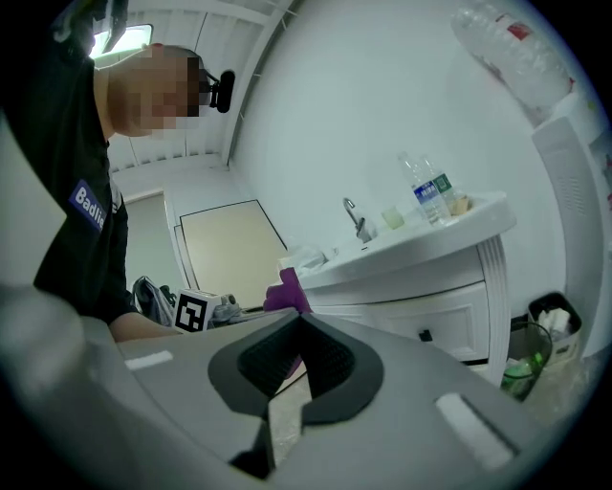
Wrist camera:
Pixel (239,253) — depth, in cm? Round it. 129 cm.
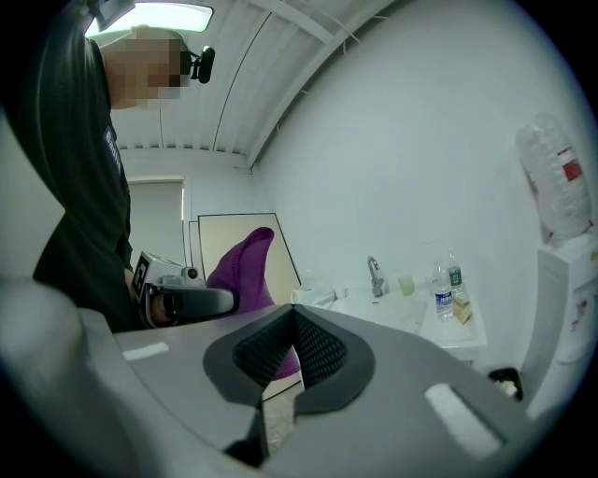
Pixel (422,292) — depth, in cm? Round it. 57 cm.
